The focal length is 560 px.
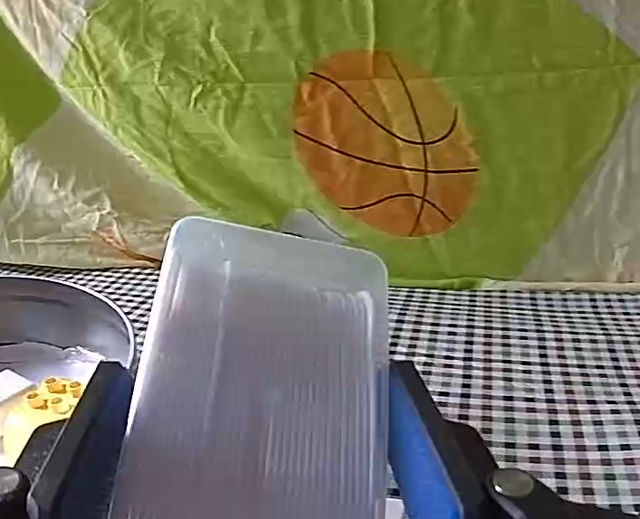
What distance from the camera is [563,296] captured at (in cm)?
46.7

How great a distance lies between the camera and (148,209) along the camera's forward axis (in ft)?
1.714

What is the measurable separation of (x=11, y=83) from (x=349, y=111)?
35.1cm

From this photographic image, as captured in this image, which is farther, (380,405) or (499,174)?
(499,174)

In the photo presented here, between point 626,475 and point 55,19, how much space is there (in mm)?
572

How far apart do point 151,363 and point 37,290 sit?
0.289 m

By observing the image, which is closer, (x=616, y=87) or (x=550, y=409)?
(x=550, y=409)

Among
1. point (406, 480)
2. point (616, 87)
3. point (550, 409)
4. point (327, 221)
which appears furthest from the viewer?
point (327, 221)

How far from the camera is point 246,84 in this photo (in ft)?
1.464

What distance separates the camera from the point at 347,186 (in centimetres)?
46.7

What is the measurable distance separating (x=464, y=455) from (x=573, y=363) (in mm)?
313

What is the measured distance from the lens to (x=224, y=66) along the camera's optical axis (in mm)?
443

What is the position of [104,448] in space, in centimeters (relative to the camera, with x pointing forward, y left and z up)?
(9.1, 3.8, -3.4)

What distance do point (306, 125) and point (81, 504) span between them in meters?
0.405

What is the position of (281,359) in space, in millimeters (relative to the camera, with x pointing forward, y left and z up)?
(107, 7, -19)

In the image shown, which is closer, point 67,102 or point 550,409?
point 550,409

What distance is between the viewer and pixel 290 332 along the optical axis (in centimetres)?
11.0

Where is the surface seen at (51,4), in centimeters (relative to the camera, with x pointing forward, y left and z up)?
(44.4, 25.1, 24.3)

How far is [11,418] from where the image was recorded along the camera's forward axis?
0.229 m

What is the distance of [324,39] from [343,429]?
0.382 meters

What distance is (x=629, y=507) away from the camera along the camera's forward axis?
0.727 feet

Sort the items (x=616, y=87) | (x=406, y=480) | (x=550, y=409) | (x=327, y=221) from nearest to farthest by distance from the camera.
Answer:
1. (x=406, y=480)
2. (x=550, y=409)
3. (x=616, y=87)
4. (x=327, y=221)

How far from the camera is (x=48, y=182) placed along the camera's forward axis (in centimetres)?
52.1
